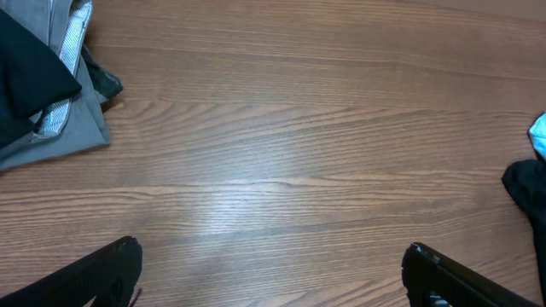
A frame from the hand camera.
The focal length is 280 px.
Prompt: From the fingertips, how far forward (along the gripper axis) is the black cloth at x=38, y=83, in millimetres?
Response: About 220 millimetres.

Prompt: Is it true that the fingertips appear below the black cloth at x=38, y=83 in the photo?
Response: Yes.

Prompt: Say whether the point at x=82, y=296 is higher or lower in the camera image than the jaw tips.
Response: Lower.

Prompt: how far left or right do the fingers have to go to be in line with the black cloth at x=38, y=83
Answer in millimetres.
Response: Left 247 millimetres.

